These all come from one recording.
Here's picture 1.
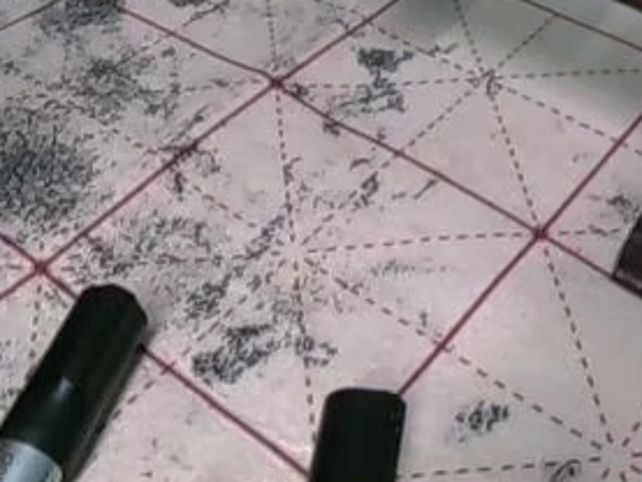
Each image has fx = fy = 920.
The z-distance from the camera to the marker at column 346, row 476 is 192 mm.
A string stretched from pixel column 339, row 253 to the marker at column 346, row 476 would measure 80 mm.
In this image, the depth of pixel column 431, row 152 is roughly 285 mm.
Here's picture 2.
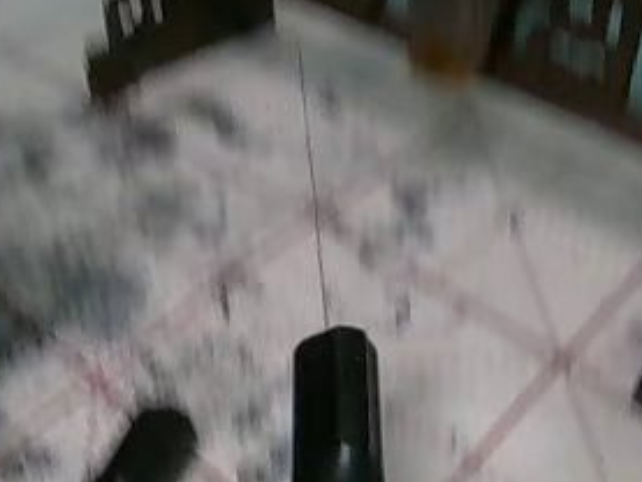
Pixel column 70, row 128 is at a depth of 370 mm.
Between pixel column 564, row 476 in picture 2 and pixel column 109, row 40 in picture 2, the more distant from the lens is pixel column 109, row 40 in picture 2.
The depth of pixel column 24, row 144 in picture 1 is 283 mm.
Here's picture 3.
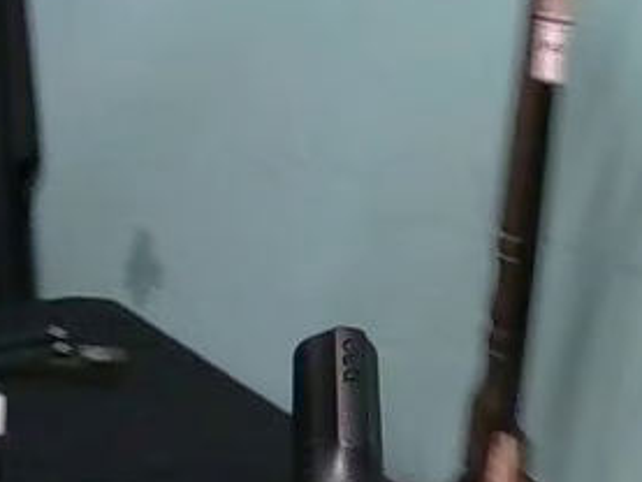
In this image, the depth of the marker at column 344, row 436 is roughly 162 mm.
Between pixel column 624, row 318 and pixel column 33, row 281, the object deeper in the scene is pixel column 33, row 281.
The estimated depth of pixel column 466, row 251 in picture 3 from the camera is 523 mm.
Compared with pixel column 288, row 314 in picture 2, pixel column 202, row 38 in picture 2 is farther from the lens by 114 mm.
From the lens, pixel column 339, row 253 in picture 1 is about 257 mm away.
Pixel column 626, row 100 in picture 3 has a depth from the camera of 433 mm.
